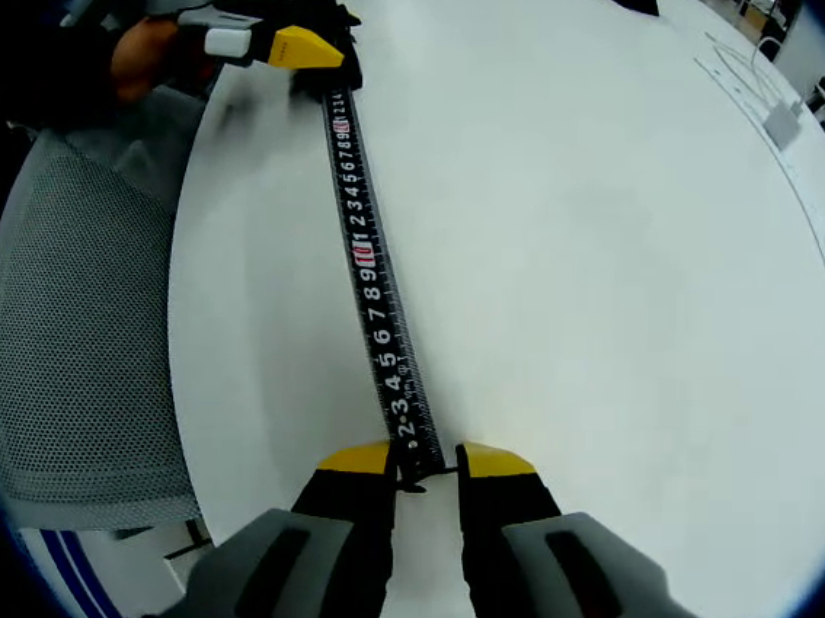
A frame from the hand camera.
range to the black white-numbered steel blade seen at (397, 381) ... 0.116 meters.
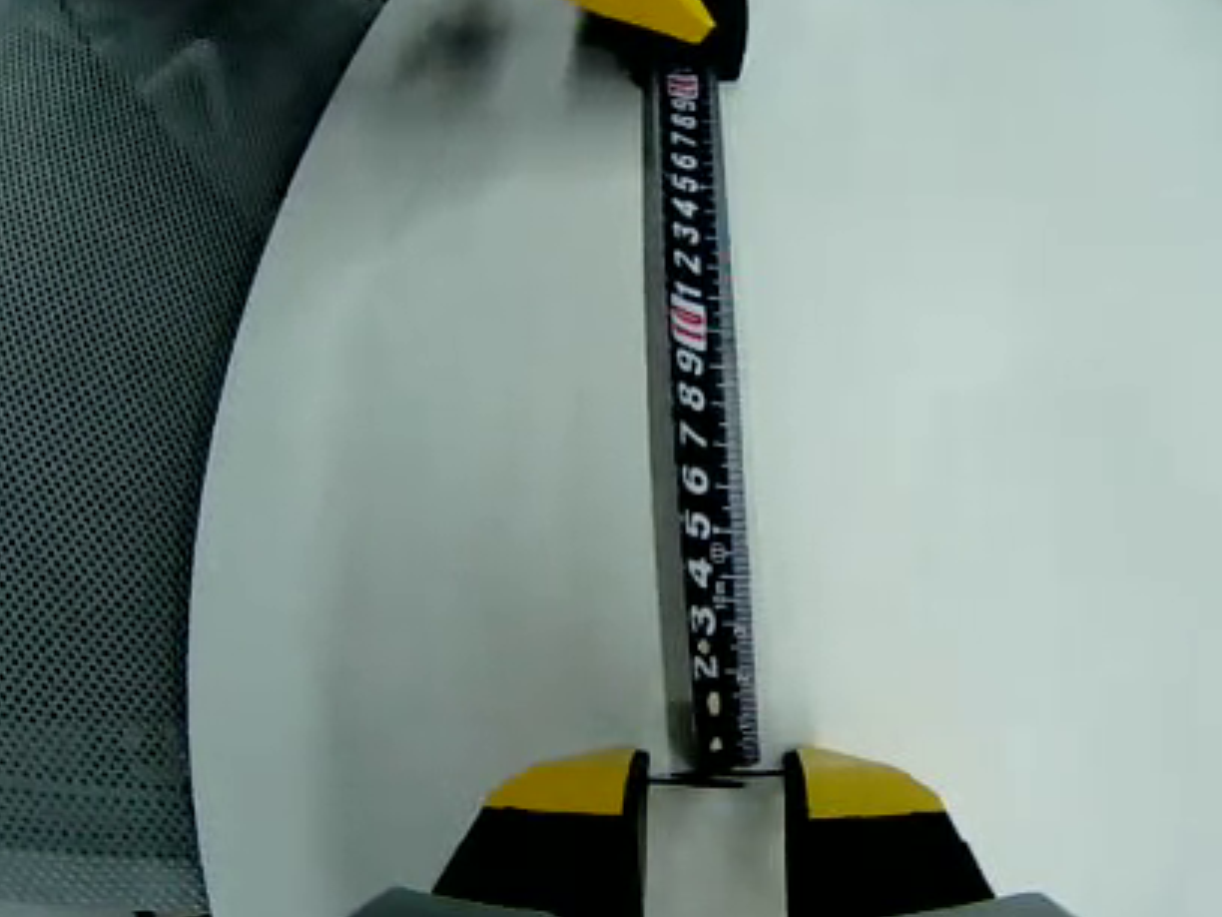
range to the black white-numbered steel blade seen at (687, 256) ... 0.166 meters.
